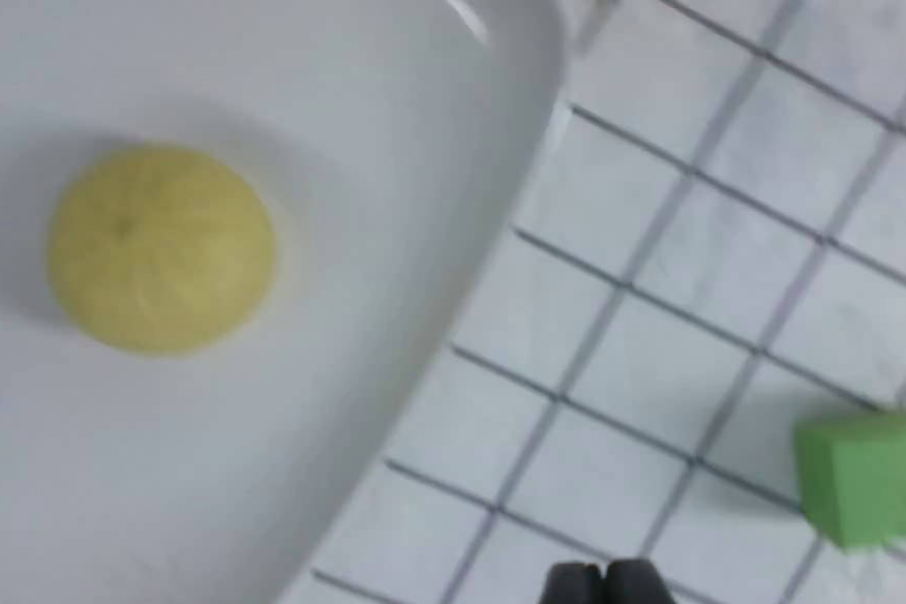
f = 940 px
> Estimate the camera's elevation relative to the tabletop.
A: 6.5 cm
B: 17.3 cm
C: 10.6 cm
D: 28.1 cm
D
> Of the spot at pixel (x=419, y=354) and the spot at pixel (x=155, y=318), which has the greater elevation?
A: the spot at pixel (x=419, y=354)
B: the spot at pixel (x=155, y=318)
B
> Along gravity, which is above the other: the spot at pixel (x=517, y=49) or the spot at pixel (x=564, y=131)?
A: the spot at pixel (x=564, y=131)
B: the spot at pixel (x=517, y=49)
B
